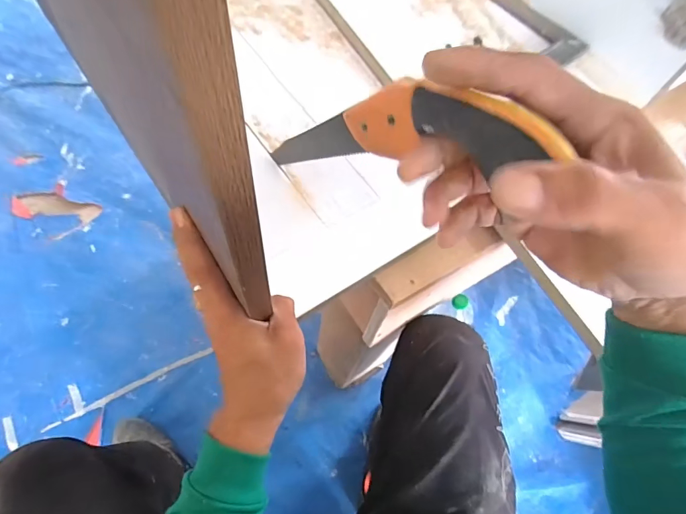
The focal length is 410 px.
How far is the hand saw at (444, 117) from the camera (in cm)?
30.5
